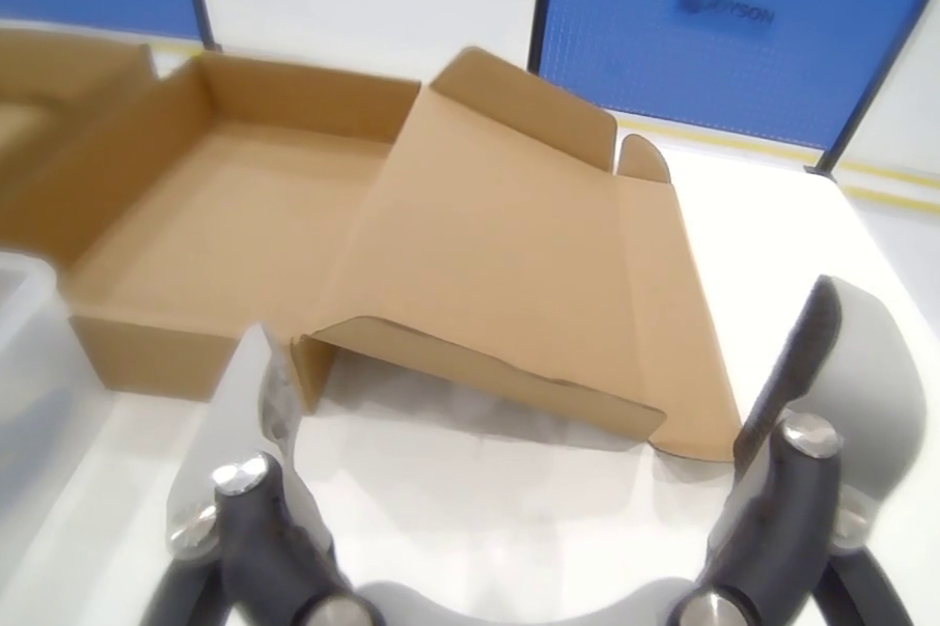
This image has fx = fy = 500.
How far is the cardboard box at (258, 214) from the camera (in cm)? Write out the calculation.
True size ≈ 49.0 cm
Edge pixels: (18, 186), (693, 266)
Size in the image = √((693 − 18)² + (266 − 186)²) = 680 px
Distance from the camera = focal length × true size ÷ size in the image = 500 × 49.0 ÷ 680 = 36.0 cm
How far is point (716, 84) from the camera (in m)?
2.268
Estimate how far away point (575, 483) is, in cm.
28.5
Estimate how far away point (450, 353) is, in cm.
24.7
